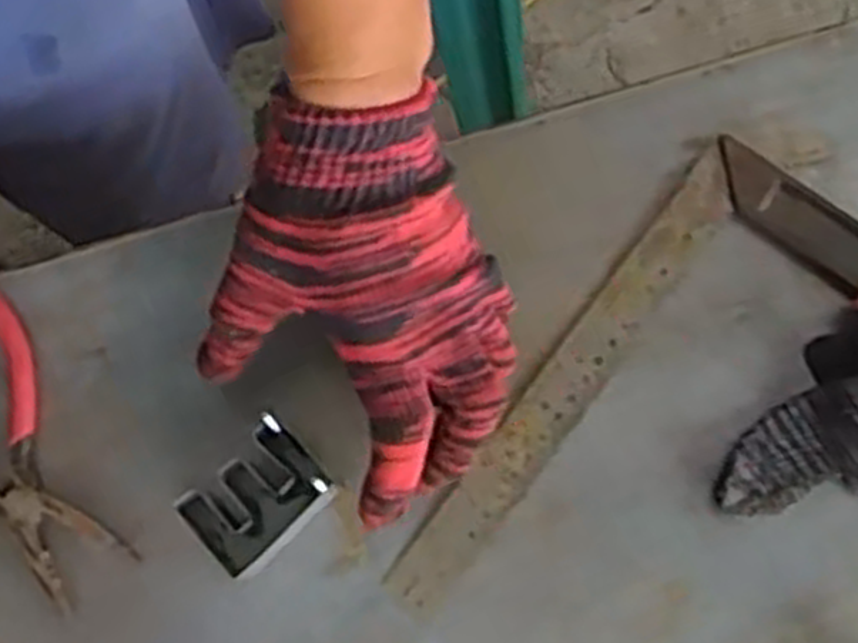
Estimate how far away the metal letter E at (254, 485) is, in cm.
46.1
